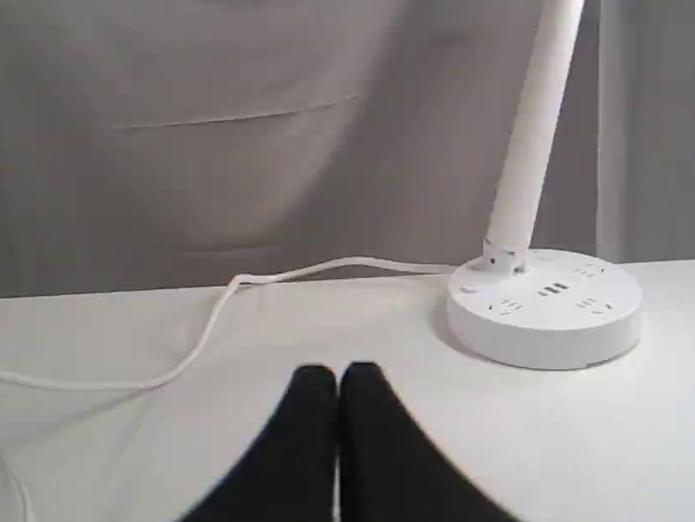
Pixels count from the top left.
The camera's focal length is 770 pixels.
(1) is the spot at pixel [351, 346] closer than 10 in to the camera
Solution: No.
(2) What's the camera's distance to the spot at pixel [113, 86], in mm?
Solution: About 1426 mm.
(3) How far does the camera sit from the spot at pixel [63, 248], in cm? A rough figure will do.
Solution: About 154 cm.
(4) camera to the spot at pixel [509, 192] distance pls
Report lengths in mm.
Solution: About 590 mm.
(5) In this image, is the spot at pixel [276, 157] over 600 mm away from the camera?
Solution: Yes.
